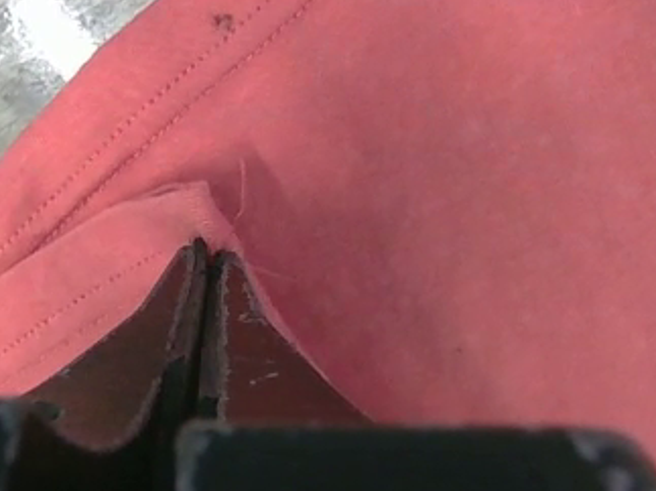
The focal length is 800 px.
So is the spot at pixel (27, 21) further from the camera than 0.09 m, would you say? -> Yep.
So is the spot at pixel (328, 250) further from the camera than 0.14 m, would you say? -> Yep.
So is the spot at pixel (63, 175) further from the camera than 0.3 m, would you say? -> Nope.
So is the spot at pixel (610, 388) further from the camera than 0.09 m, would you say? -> Yep.
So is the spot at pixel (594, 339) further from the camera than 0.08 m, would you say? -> Yep.
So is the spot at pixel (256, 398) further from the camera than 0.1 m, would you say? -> Nope.
